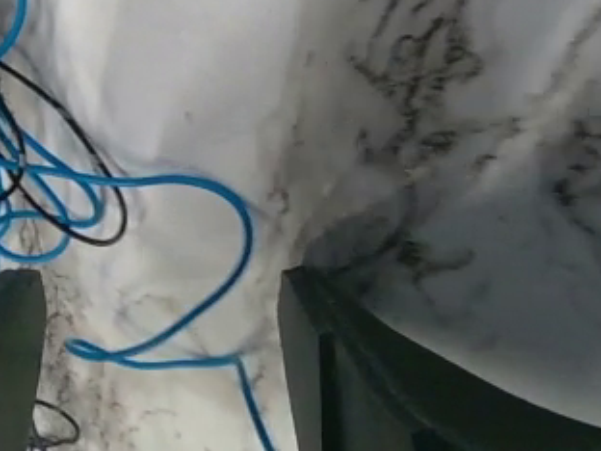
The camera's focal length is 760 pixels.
1. Estimate how far from the lens the spot at x=457, y=101 is. [cm] Number only.
11.6
2. I need to know if the spot at x=199, y=81 is closer than 20 cm to the camera.
yes
3. depth check: the spot at x=507, y=338 beyond the spot at x=51, y=436?
no
4. Need depth of the spot at x=596, y=357 from the camera. [cm] Number only.
12.7
5. In this picture, how far from the camera is the spot at x=99, y=432 (cm)? Number only.
24.3
6. Tell me the distance from the viewpoint to the spot at x=78, y=396. [cm] Number only.
23.8
